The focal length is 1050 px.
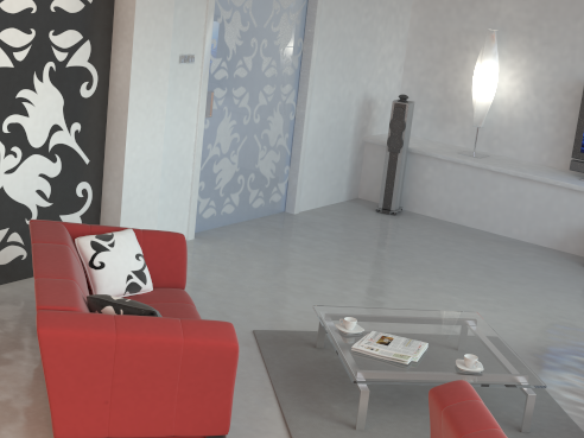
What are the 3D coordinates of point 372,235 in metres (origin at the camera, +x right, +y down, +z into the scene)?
(0.73, 0.15, 9.52)

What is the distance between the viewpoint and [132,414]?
496 centimetres

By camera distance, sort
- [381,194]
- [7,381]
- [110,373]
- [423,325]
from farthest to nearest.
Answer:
[381,194]
[423,325]
[7,381]
[110,373]

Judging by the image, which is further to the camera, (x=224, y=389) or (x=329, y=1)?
(x=329, y=1)

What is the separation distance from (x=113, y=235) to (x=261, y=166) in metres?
3.52

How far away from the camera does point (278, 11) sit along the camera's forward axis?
921cm

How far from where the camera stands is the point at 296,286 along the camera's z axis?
7863 millimetres

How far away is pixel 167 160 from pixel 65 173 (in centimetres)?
106

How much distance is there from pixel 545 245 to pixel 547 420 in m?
4.05

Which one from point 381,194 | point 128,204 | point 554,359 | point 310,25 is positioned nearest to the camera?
point 554,359

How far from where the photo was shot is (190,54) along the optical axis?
27.0 feet

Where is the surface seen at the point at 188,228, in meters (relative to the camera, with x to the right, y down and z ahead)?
(-0.85, 0.08, 8.72)

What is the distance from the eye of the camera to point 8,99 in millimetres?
6916

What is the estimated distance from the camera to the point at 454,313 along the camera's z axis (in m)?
6.72

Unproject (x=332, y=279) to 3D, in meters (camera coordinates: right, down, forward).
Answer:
(0.32, 0.47, 8.13)

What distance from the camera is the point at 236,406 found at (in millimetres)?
5747

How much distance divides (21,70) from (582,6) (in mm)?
5472

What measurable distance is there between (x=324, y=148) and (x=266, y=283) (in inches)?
103

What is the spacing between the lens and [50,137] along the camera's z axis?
287 inches

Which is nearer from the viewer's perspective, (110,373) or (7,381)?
(110,373)

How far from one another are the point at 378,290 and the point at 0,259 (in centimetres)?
274

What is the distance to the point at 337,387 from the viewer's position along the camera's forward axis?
20.0 feet
